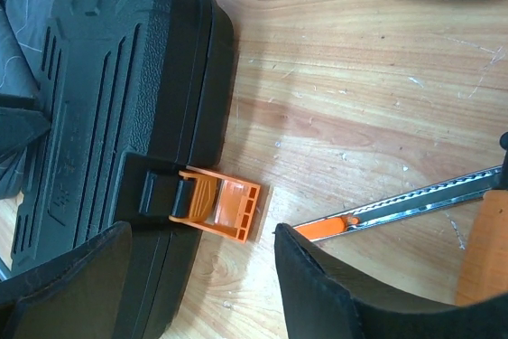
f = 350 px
Question: Which way must you shift to be aligned with the orange latch at (226,217): left or right? Tell me briefly.
Answer: The lateral correction needed for the orange latch at (226,217) is to the right.

Question: Tell the distance of the fingers tips to the orange-handled screwdriver at (483,280). Tell me briefly.
Answer: From the fingertips, the distance to the orange-handled screwdriver at (483,280) comes to 10.5 cm.

Question: Would the hand remain short of the orange latch at (226,217) following a 7.1 cm forward move along its axis? (yes/no)
Answer: No

